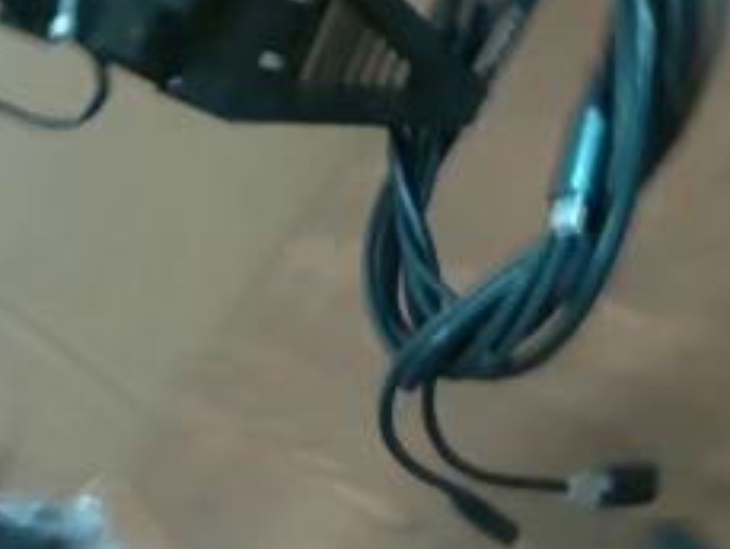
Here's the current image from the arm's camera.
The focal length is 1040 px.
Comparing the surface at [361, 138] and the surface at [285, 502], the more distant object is the surface at [361, 138].
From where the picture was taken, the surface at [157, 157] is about 38.6 inches away.
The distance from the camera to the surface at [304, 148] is 40.9 inches.
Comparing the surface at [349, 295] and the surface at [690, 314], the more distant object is the surface at [349, 295].
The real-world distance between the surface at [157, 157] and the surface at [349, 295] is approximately 10.1 inches.
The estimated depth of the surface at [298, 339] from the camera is 34.4 inches.
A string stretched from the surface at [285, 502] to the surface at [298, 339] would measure 7.3 inches.
